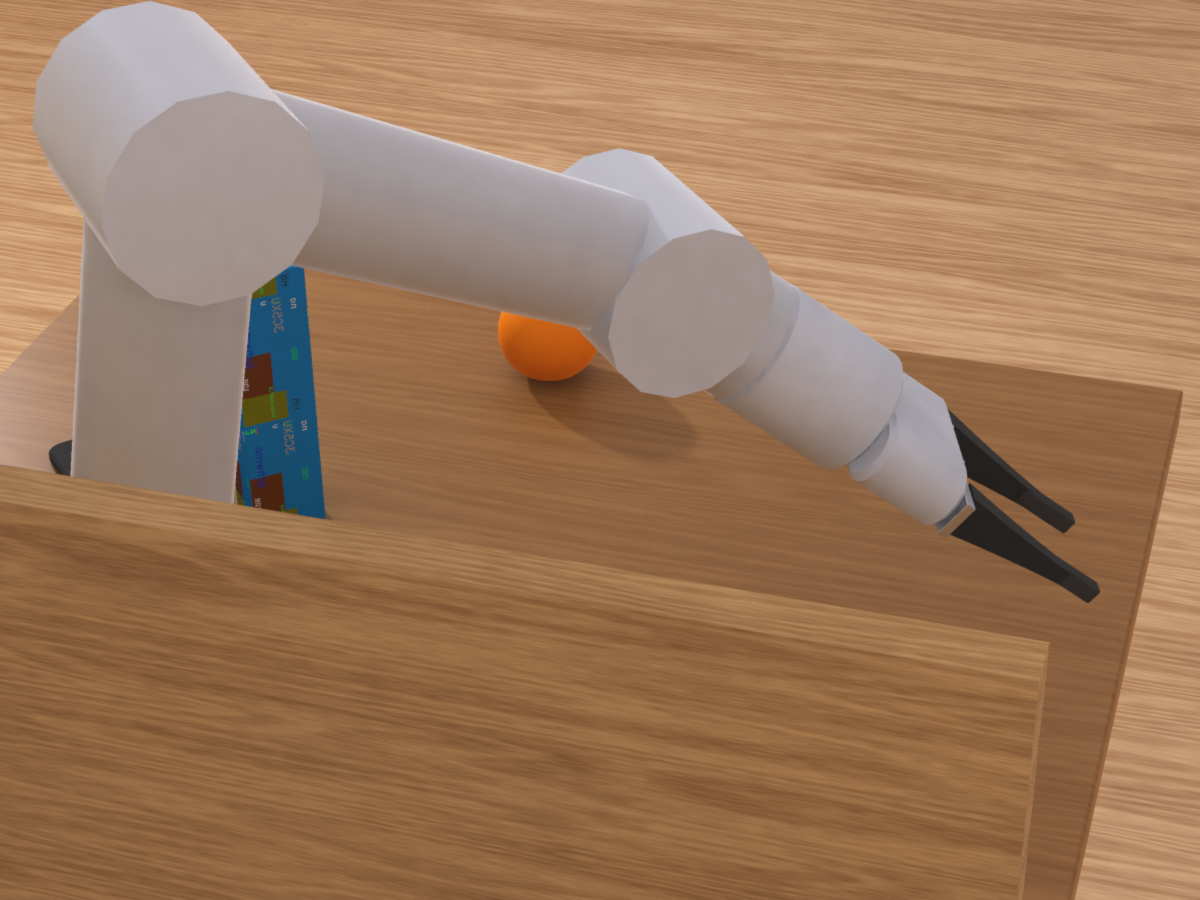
camera range to the box @ column 280, row 404 - 1.56 m
deeper object, point column 185, row 598 vs point column 271, row 402 - Point column 271, row 402
point column 399, row 235/point column 66, row 470 closer to camera - Point column 399, row 235
the box @ column 280, row 404 → point column 399, row 235 length - 0.46 m
point column 1084, row 425 distance from lens - 1.71 m
point column 943, row 520 depth from viewpoint - 1.36 m
distance from camera to point column 272, row 101 - 1.01 m
